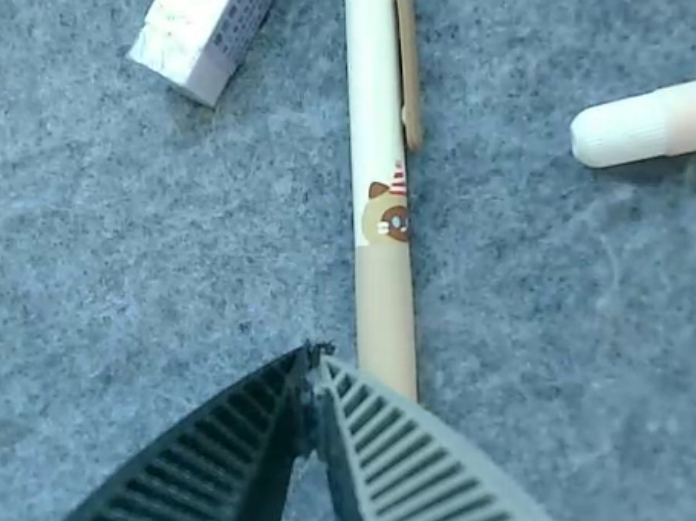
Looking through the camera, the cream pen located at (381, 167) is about 13 centimeters away.
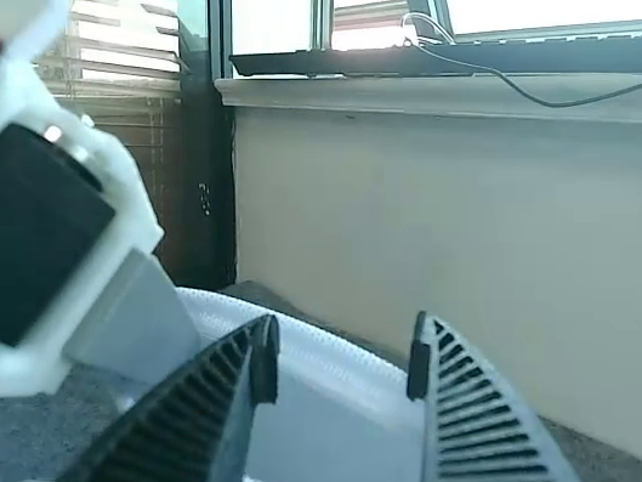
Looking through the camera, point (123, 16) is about 61 centimeters away.
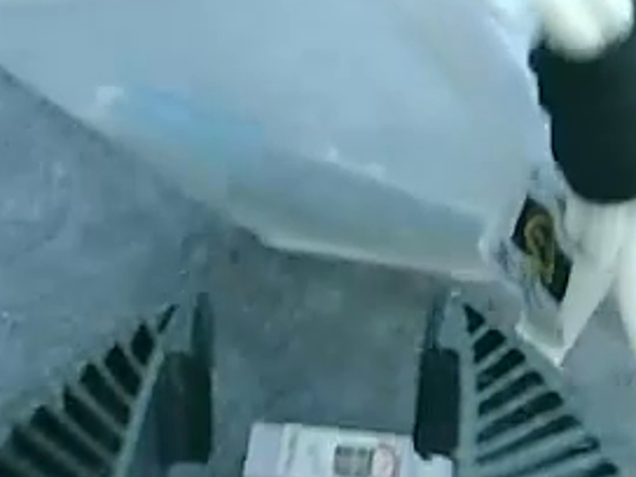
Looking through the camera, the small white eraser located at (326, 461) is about 29 centimeters away.
